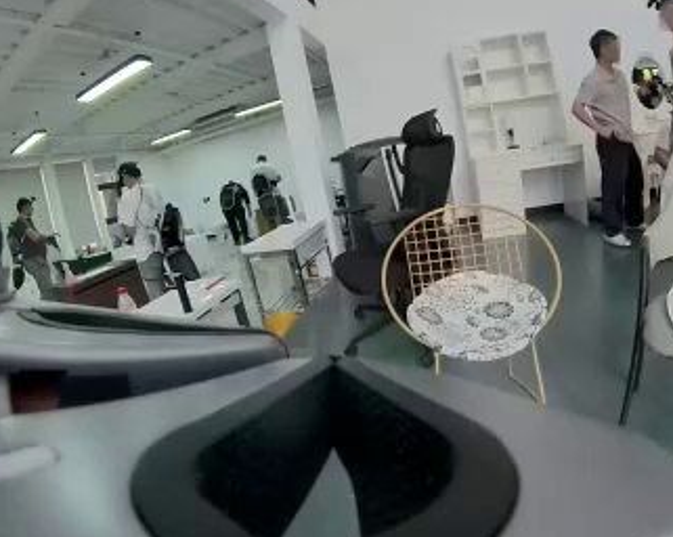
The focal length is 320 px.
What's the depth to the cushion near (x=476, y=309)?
About 37 in.
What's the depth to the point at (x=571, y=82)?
About 92 in.
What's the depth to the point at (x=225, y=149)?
About 195 in.
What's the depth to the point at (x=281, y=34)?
About 91 in.
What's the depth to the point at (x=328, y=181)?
About 108 in.
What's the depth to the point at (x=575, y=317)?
About 57 in.
